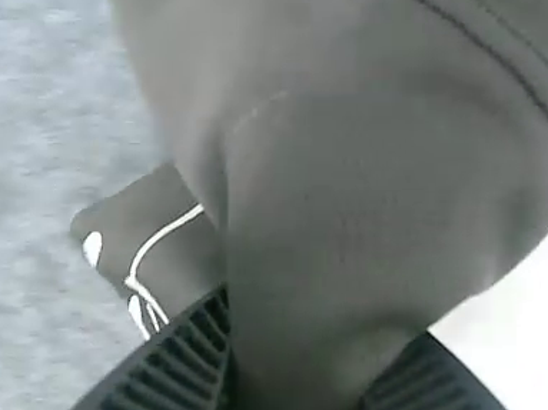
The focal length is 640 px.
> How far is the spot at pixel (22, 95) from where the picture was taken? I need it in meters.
0.281 meters
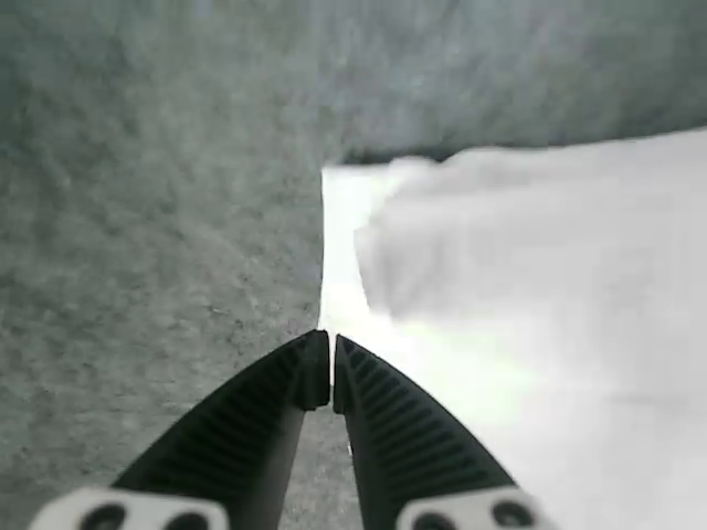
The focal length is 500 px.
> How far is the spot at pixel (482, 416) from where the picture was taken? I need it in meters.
0.177 meters
